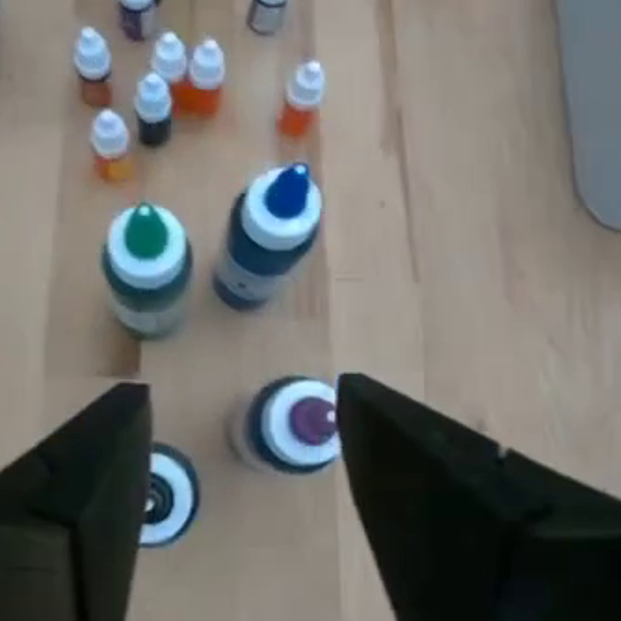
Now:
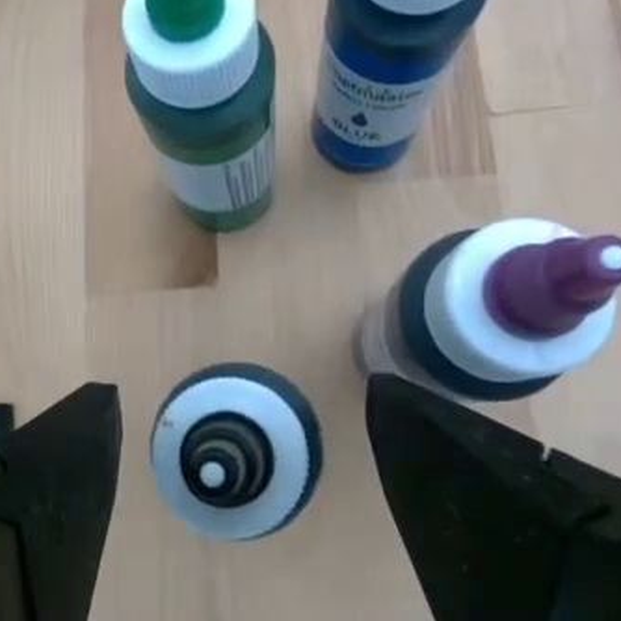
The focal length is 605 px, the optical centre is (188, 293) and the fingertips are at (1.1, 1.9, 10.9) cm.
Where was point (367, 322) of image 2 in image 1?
[237, 411]
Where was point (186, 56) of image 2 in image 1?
[144, 267]
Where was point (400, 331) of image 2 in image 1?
[249, 430]
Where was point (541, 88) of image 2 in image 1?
[361, 266]
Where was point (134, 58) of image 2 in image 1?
[112, 261]
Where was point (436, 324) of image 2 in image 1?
[265, 431]
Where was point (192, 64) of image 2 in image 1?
[147, 271]
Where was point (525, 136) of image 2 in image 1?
[349, 296]
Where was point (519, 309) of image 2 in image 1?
[301, 431]
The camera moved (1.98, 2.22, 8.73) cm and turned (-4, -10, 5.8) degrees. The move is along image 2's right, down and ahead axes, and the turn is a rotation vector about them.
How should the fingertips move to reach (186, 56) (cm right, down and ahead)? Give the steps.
Match in image 1: (144, 267)
Lens distortion: small
Without the rotation = (144, 267) rotated by (4, 10, -5.8) degrees = (245, 224)
Parallax in y = 224 - 56 = 168 px
Pixels from centre = 224 - 293 = -69 px
Depth = (focal length · move down - pixels from centre · move ahead) / parallax = (605 · 2.22 - (-69) · 8.73) / 168 = (1343.1 - (-602.37)) / 168 = 1945.47 / 168 = 11.6 cm
Right of the camera = (x - centre x) · depth / focal length = (186 - 188) · 11.6 / 605 = 0.0 cm
Down from the camera = (y - centre y) · depth / focal length = (56 - 293) · 11.6 / 605 = -4.5 cm
Offset = (right, down, depth) - fingertips = (0.0, -4.5, 11.6) - (1.1, 1.9, 10.9) = (-1.1, -6.4, 0.7) cm
Between the fingers? no
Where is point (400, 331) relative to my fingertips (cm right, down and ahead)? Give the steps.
Match in image 1: (249, 430)
Lens distortion: small
Without the rotation = (249, 430) rotated by (4, 10, -5.8) degrees = (369, 378)
Parallax in y = 378 - 331 = 47 px
Pixels from centre = 378 - 293 = 85 px
Depth = (focal length · move down - pixels from centre · move ahead) / parallax = (605 · 2.22 - 85 · 8.73) / 47 = (1343.1 - 742.05) / 47 = 601.05 / 47 = 12.8 cm
Right of the camera = (x - centre x) · depth / focal length = (400 - 188) · 12.8 / 605 = 4.5 cm
Down from the camera = (y - centre y) · depth / focal length = (331 - 293) · 12.8 / 605 = 0.8 cm
Offset = (right, down, depth) - fingertips = (4.5, 0.8, 12.8) - (1.1, 1.9, 10.9) = (3.4, -1.1, 1.9) cm
Between the fingers? no
